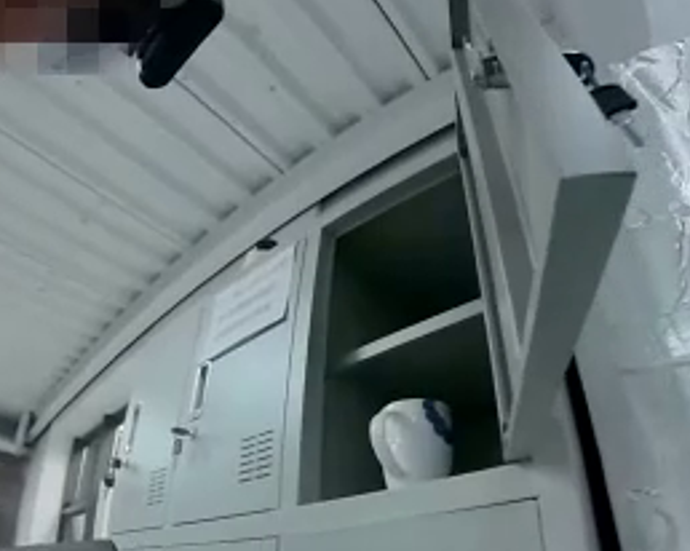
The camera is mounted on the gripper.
Seen from the camera, the spot at pixel (x=661, y=167) lies at a depth of 38 cm.
The z-distance from the camera to the cup near (x=410, y=442) is 35 cm.
The z-distance from the camera to the spot at pixel (x=482, y=512) is 26 cm.
The distance from the cup near (x=410, y=442) to the spot at pixel (x=482, y=512) is 10 cm.
The depth of the spot at pixel (x=84, y=482) is 307 cm.
